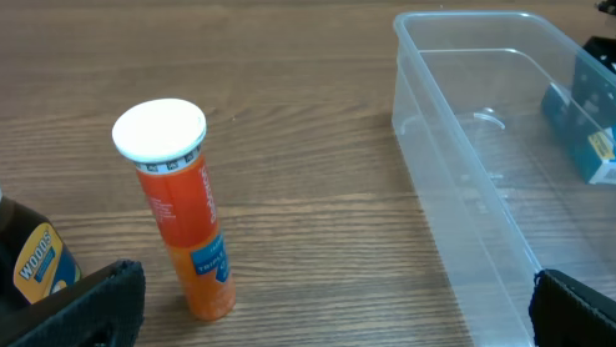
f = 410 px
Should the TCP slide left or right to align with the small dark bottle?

left

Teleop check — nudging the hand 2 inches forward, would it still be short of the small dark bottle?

yes

